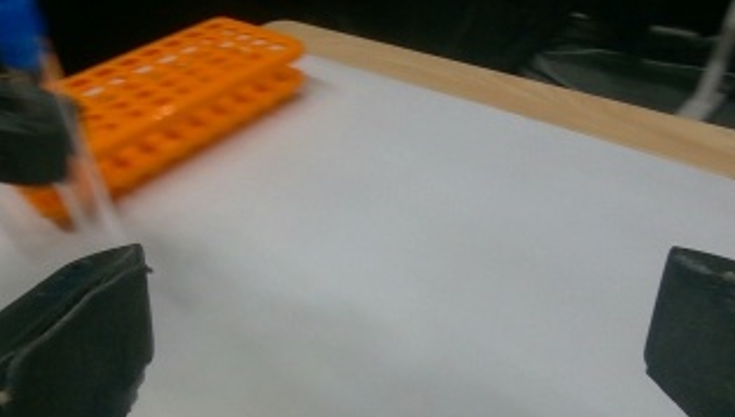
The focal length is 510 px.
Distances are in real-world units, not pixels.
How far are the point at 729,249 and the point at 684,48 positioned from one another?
1903mm

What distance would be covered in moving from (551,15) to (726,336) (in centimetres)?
202.8

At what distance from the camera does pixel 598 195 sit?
32.7 centimetres

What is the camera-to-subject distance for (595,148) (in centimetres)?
36.5

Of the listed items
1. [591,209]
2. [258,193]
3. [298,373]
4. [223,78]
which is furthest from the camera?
[223,78]

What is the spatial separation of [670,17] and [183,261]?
82.16 inches

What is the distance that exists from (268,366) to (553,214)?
0.19 m

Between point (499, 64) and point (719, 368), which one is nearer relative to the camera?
point (719, 368)

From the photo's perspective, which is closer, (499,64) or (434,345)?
(434,345)

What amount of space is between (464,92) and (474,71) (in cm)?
4.5

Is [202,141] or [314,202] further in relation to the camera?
[202,141]

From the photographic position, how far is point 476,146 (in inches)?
14.87

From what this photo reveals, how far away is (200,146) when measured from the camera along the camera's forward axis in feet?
1.32

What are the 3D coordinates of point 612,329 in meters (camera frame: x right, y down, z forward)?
(0.119, 0.059, 0.250)

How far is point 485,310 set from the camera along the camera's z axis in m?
0.26

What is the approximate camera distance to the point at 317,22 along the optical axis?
1.61 metres

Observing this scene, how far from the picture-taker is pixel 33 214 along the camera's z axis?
349 mm

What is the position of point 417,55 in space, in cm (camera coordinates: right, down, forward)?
(5.3, -16.3, 55.4)

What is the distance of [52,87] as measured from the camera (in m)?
0.17

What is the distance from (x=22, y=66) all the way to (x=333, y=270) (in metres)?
0.18

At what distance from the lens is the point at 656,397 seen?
0.725ft

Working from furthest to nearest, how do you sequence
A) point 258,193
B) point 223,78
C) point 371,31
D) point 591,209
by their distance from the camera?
point 371,31
point 223,78
point 258,193
point 591,209

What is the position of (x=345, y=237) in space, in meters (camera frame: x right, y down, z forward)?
(-0.014, 0.018, 0.312)
